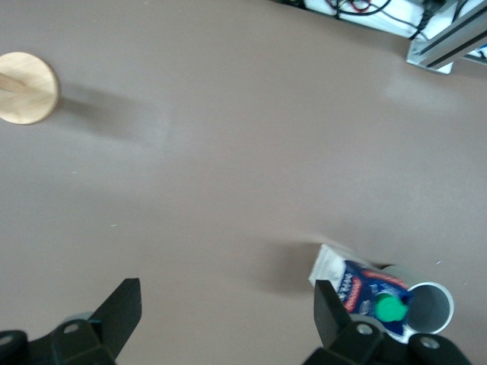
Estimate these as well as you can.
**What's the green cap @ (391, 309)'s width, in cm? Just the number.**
4

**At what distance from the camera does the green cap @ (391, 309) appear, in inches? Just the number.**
13

